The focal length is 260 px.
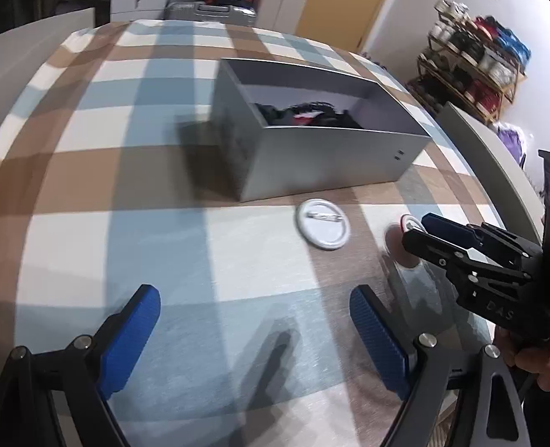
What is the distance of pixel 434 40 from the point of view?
108.6 centimetres

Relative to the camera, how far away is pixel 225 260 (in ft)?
0.491

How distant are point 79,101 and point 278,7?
1516 millimetres

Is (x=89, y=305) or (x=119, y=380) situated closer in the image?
(x=119, y=380)

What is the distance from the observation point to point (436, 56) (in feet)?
3.715

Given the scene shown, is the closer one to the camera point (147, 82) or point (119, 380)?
point (119, 380)

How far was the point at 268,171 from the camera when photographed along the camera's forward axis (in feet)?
0.518

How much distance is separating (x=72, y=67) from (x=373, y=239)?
41.0 cm

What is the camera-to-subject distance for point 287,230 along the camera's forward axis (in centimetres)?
17.5

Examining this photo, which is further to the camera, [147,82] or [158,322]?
[147,82]

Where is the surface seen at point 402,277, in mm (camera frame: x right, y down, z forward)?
(101, 42, 184)

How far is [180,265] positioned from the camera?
13.9 centimetres

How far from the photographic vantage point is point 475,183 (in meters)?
0.353

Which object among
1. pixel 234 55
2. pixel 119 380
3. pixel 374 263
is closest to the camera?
pixel 119 380

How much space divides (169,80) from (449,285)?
0.357 metres

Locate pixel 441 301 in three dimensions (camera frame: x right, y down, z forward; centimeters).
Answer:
(14.5, 6.7, 18.3)

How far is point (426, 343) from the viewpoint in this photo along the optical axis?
7.1cm

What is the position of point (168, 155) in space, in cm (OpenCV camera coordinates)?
(-8.0, -5.1, 17.9)

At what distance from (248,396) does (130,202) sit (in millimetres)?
136

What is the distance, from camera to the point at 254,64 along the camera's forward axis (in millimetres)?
181

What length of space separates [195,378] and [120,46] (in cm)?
42.6

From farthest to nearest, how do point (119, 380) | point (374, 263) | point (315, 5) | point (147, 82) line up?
point (315, 5) → point (147, 82) → point (374, 263) → point (119, 380)

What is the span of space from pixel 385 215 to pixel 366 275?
6.9 cm
